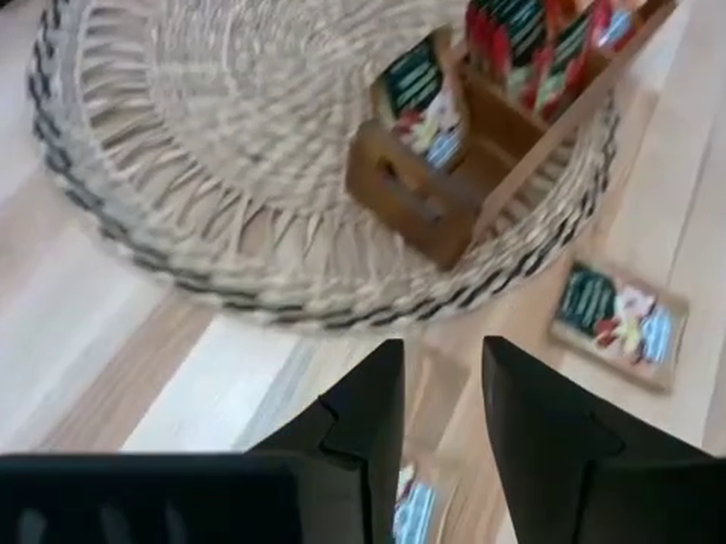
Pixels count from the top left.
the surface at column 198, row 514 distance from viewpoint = 3.6 cm
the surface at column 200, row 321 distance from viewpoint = 25.5 cm
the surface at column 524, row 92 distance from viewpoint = 26.2 cm
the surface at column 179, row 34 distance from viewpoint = 31.9 cm
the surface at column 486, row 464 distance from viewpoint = 24.0 cm
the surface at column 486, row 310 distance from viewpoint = 27.1 cm
